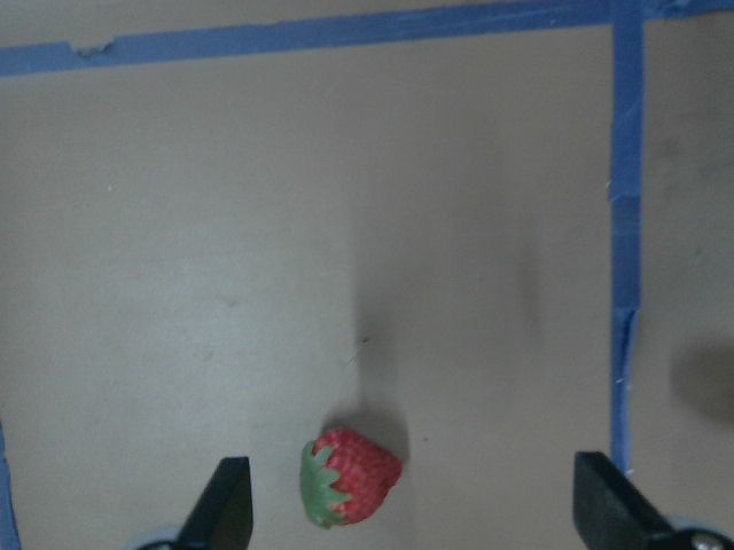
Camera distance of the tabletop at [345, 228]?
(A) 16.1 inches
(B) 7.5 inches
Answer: (B)
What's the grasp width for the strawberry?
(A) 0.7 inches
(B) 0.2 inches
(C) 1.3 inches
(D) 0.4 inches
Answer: (C)
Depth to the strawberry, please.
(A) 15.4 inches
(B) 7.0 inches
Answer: (B)
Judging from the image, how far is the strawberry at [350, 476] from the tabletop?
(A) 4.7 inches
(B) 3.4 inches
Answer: (B)
